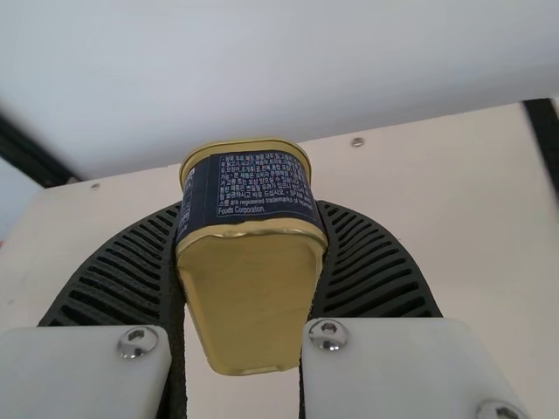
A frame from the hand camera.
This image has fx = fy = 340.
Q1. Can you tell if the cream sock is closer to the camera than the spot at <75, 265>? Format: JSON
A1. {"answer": null}

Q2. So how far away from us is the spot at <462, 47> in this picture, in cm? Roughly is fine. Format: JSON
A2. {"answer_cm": 36}

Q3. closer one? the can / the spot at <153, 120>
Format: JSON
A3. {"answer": "can"}

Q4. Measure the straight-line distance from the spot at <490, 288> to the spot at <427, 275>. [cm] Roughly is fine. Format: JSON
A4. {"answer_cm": 4}

